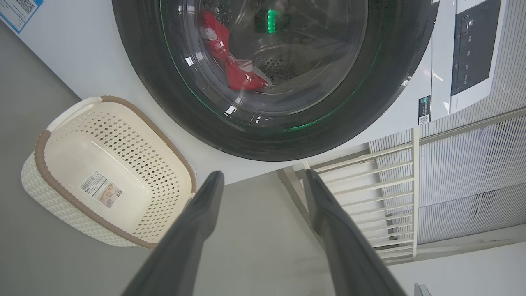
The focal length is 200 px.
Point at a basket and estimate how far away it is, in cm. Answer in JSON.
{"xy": [108, 177], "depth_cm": 48.1}
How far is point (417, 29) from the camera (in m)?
0.283
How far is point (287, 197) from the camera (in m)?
1.786
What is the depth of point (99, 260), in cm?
41.3
